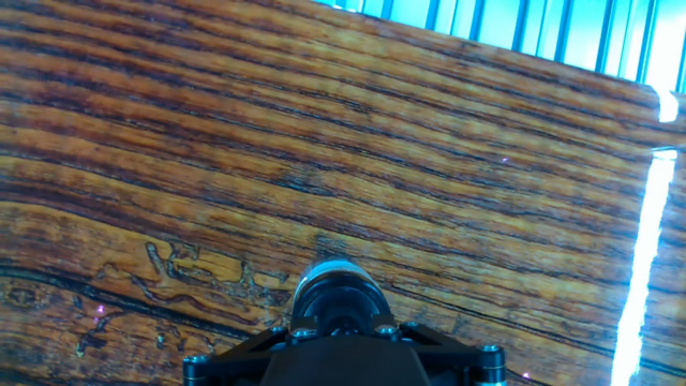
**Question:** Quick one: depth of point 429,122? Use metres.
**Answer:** Roughly 0.425 metres from the viewpoint.

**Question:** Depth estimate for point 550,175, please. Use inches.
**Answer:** Depth: 17.1 inches.

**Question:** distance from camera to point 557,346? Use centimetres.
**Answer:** That's 43.3 centimetres.

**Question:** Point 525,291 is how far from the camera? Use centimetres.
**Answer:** Close to 43.1 centimetres.

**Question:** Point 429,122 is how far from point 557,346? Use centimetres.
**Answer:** Best guess: 23.0 centimetres.

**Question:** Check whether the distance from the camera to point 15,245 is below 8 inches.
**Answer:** nope

